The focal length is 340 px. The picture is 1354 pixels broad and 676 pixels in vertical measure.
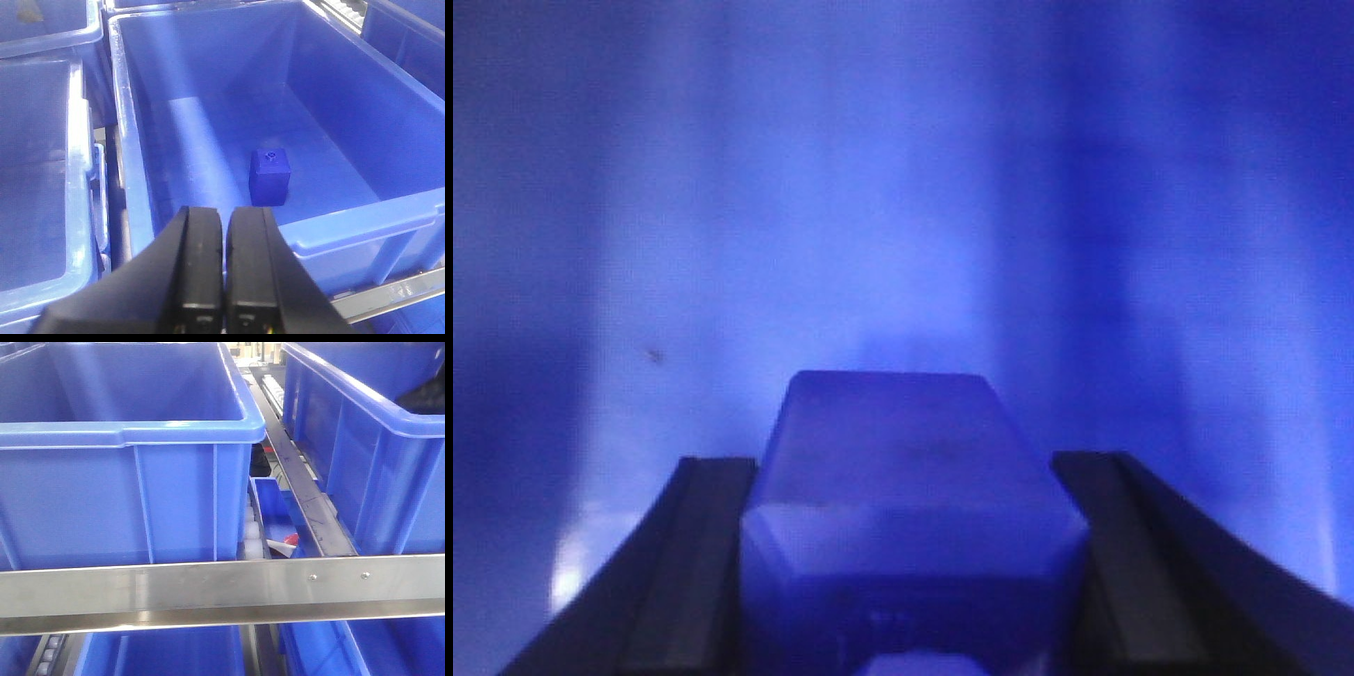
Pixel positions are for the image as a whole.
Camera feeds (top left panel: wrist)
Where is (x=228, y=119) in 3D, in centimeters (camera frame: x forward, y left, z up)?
(63.2, -2.6, 5.9)

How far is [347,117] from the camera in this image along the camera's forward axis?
20.83 inches

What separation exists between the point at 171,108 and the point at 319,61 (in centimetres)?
27.4

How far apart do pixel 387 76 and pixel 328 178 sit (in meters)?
0.163

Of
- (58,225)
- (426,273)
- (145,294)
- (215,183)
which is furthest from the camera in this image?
(215,183)

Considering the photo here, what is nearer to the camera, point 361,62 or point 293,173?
point 361,62

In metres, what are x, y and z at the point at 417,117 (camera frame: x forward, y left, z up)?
(0.401, -0.232, 0.039)

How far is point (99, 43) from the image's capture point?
485mm

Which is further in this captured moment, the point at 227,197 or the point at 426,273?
the point at 227,197

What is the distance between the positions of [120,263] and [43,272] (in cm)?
9.1

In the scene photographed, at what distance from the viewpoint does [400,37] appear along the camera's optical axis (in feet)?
1.936

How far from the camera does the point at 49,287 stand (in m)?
0.229

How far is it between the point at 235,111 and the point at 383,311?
38.8 centimetres

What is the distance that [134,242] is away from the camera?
248mm

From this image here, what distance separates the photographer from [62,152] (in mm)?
545

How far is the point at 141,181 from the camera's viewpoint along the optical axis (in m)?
0.293

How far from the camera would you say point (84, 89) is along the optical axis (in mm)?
422
